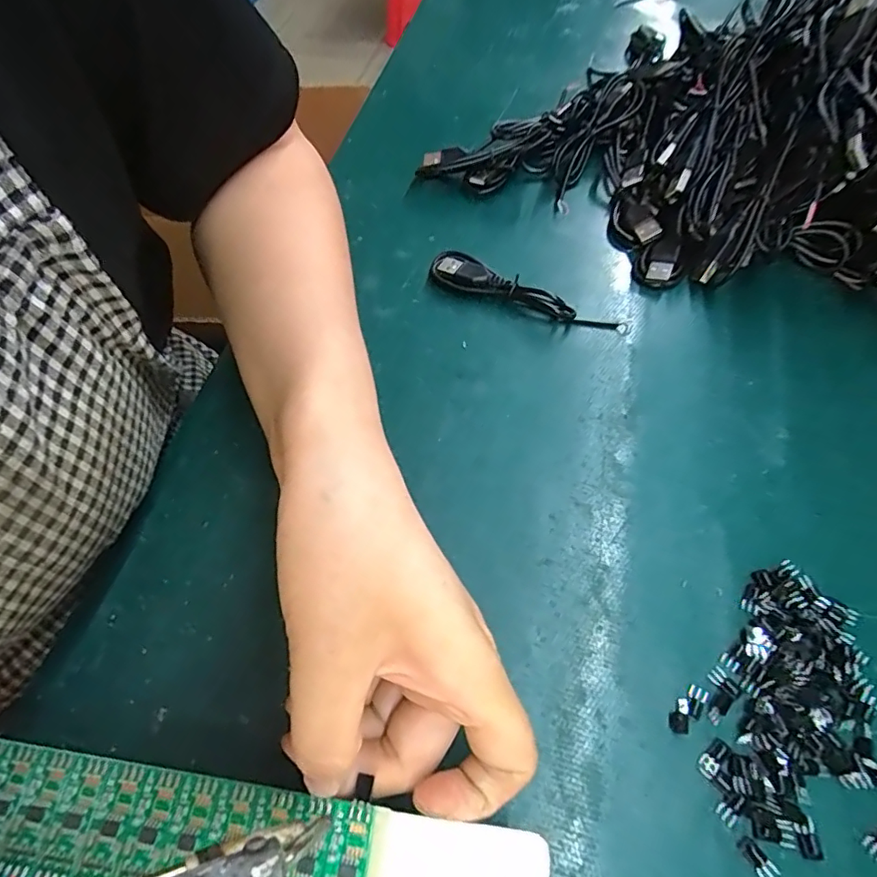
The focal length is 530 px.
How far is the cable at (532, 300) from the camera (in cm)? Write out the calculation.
Edges: (431, 265), (625, 329)
Real span ≈ 11.6 cm
Span in pixels = sqrt((625 - 431)^2 + (329 - 265)^2) = 204 px
Distance = focal length * real span / span in pixels = 530 * 11.6 / 204 = 30.1 cm
